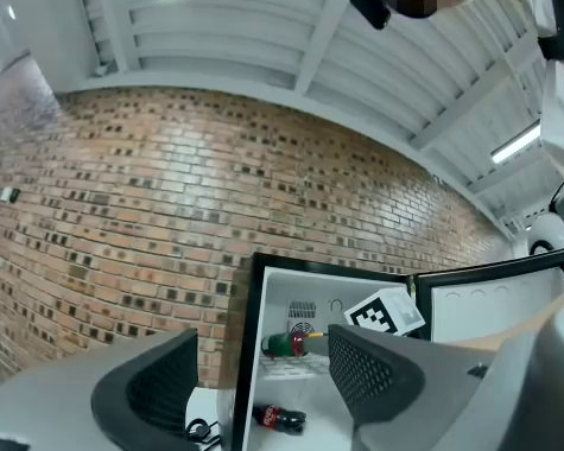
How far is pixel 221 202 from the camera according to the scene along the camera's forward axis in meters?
0.830

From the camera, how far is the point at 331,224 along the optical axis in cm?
99.2

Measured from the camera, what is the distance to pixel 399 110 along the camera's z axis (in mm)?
1623

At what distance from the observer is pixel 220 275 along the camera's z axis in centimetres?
71.4

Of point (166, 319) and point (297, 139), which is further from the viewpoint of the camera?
point (297, 139)

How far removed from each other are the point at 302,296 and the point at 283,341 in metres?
0.184

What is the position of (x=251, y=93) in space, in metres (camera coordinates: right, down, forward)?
(-0.216, -1.029, 1.215)

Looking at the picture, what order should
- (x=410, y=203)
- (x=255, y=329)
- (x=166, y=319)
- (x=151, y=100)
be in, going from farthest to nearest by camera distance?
(x=410, y=203)
(x=151, y=100)
(x=166, y=319)
(x=255, y=329)

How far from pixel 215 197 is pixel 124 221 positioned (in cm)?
45.1

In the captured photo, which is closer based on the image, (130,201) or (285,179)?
(130,201)

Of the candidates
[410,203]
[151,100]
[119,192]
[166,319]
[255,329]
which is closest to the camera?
[255,329]

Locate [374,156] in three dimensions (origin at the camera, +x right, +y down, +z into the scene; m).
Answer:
(0.782, -0.588, 1.409)

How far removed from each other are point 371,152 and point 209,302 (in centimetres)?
159.3

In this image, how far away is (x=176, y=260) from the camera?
2.214 ft

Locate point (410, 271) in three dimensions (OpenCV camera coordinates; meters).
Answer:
(0.894, 0.301, 1.099)

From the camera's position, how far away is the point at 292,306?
0.496 meters

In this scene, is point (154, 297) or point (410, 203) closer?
point (154, 297)

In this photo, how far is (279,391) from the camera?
39.4 centimetres

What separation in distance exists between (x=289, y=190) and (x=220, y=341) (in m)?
0.808

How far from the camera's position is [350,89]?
1.509m

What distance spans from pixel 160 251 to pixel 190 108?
949 mm

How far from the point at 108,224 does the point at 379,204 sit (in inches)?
62.82

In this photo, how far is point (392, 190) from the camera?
1.322 meters
